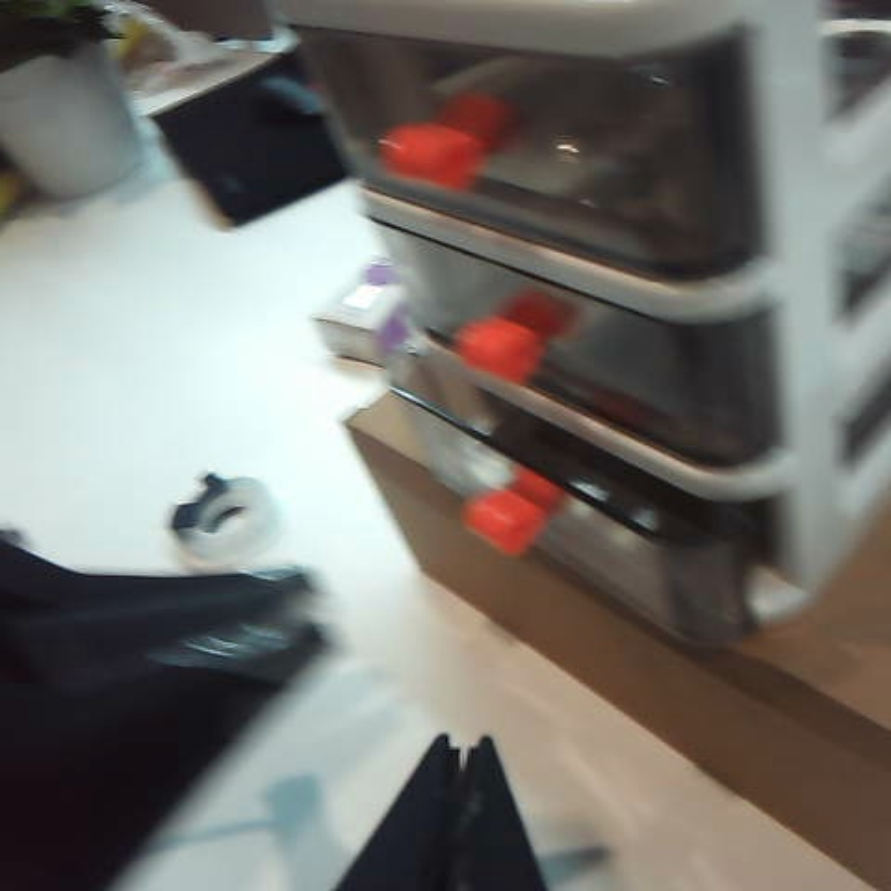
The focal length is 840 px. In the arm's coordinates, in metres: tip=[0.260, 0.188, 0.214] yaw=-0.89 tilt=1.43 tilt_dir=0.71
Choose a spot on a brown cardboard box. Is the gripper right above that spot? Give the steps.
Brown cardboard box: at (858, 719)
Spot straight below the gripper: below the image
Gap right in the image ≈ 0.064 m
Gap up in the image ≈ 0.068 m
Image right, in the arm's axes = (cos(yaw), sin(yaw)) = (cos(-0.89), sin(-0.89)) = (0.629, -0.777)
Image up, in the arm's axes = (-sin(yaw), cos(yaw)) = (0.777, 0.629)
Move = gap right × image right + gap up × image up = 0.064 × (0.629, -0.777) + 0.068 × (0.777, 0.629) = (0.093, -0.007) m
New position = tip + move = (0.260, 0.188) + (0.093, -0.007) = (0.353, 0.181) m
Length of the move = √(0.093² + (-0.007)²) = 0.093 m
Lined up (within 0.02 m)? 0.093 ≥ 0.02, so no
